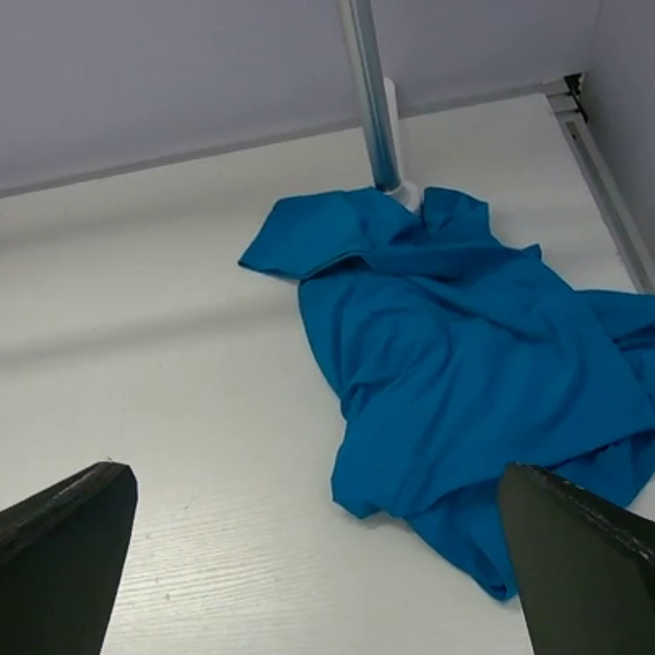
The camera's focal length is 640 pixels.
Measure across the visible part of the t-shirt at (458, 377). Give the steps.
True span ≈ 39.6 cm
Edges: (246, 252), (643, 486)
Apparent span = √((643 - 246)² + (486 - 252)²) = 461 px
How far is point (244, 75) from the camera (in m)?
0.670
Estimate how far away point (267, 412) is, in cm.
52.9
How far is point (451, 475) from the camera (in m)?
0.440
